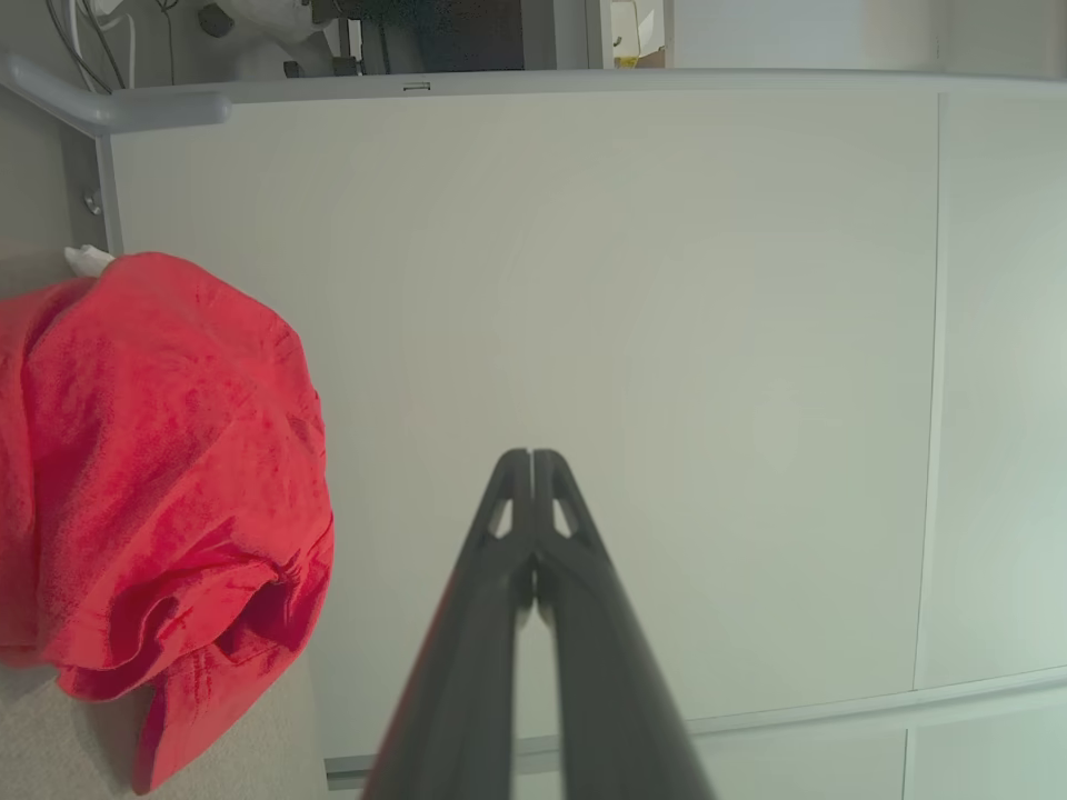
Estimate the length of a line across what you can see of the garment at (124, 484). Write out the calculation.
Actual size: about 20.4 cm
Endpoints: (55, 284), (214, 741)
Size in the image = sqrt((214 - 55)^2 + (741 - 284)^2) = 484 px
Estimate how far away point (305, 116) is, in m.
0.686
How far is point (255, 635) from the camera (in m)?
0.255
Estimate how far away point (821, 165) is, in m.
0.713
